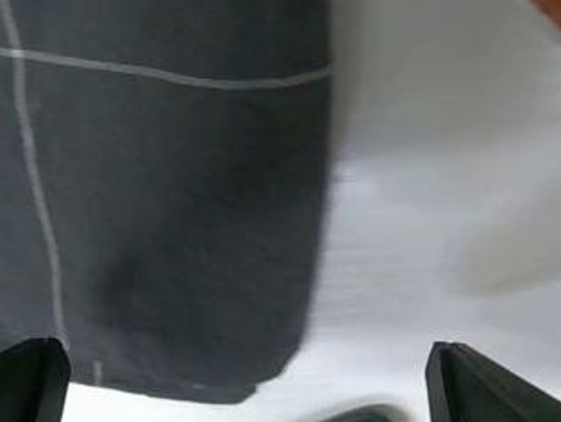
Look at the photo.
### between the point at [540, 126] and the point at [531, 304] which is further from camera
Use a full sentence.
Given the point at [540, 126] and the point at [531, 304], the farther one from the lens is the point at [531, 304].

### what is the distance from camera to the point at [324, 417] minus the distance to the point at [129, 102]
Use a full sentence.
Taking the point at [129, 102] as the reference, the point at [324, 417] is farther away by 49 millimeters.

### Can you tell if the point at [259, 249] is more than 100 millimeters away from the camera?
yes

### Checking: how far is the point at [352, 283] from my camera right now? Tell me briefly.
The depth of the point at [352, 283] is 158 millimeters.

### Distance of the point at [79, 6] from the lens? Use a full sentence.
The estimated depth of the point at [79, 6] from the camera is 127 millimeters.

